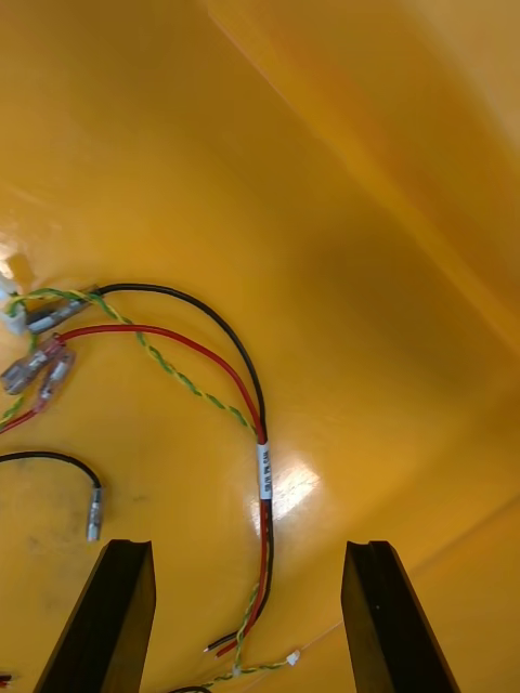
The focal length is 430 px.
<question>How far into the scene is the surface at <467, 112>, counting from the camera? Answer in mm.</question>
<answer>106 mm</answer>
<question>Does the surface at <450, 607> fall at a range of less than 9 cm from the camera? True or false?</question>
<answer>false</answer>
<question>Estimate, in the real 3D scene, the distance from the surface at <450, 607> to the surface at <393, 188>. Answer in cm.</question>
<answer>15.9 cm</answer>
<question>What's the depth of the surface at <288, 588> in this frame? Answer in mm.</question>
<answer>178 mm</answer>
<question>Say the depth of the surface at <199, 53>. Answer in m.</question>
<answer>0.101 m</answer>
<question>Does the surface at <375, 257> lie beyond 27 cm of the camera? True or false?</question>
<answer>false</answer>
